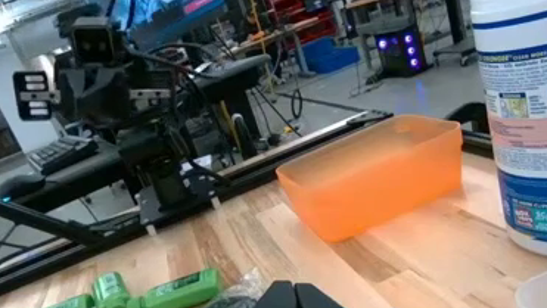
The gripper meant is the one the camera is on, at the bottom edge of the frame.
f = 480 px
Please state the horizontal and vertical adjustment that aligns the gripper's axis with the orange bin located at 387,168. Move 0.13 metres to the right and 0.06 metres down.
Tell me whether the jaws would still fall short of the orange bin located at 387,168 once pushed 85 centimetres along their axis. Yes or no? No
